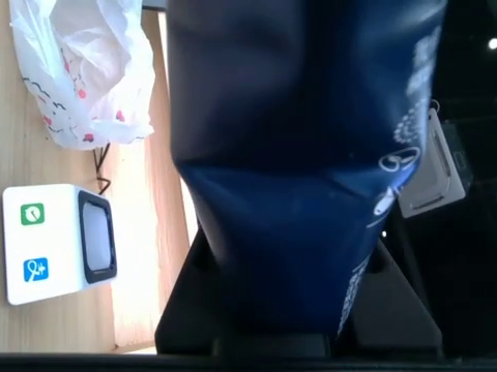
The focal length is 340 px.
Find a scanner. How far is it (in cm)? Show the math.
Pixel: (59, 243)
Edge pixels: (55, 184), (62, 294)
Apparent size = √((62 - 55)² + (294 - 184)²) = 110 px
Actual size ≈ 9.3 cm
Distance from the camera = focal length × actual size / apparent size = 340 × 9.3 / 110 = 28.7 cm
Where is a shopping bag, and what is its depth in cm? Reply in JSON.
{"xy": [84, 67], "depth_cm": 54.7}
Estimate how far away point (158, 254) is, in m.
0.62
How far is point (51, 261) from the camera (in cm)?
27.7
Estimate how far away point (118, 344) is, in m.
0.56
